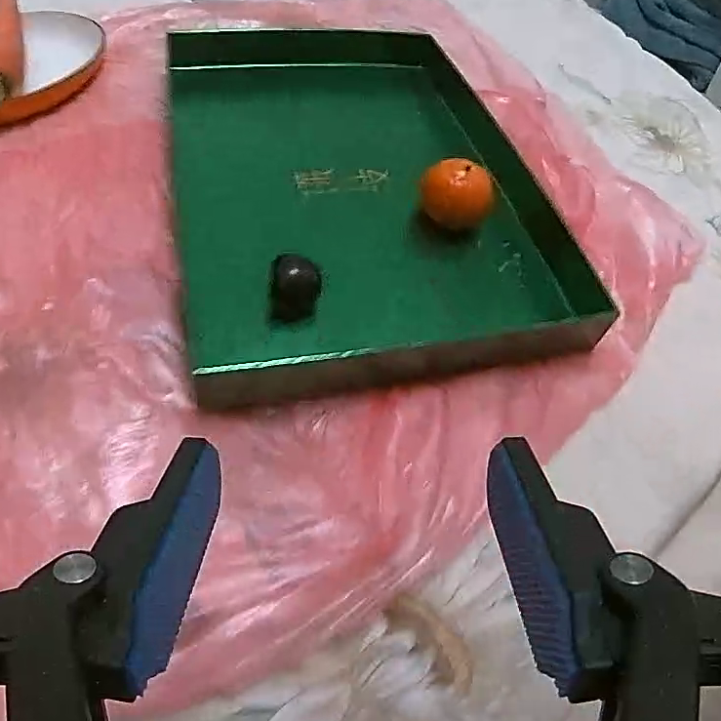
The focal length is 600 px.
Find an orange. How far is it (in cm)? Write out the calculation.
Pixel: (456, 192)
Edge pixels: (420, 196), (498, 196)
Apparent size = 498 - 420 = 78 px
Real size ≈ 4.6 cm
Distance = focal length * real size / apparent size = 600 * 4.6 / 78 = 35.4 cm
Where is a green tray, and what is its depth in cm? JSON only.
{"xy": [551, 234], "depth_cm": 35.0}
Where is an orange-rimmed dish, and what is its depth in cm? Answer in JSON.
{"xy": [54, 88], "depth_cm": 38.5}
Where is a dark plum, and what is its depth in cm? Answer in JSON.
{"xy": [295, 285], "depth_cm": 29.1}
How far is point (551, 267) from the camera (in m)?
0.352
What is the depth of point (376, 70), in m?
0.472
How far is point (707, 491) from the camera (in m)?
0.270
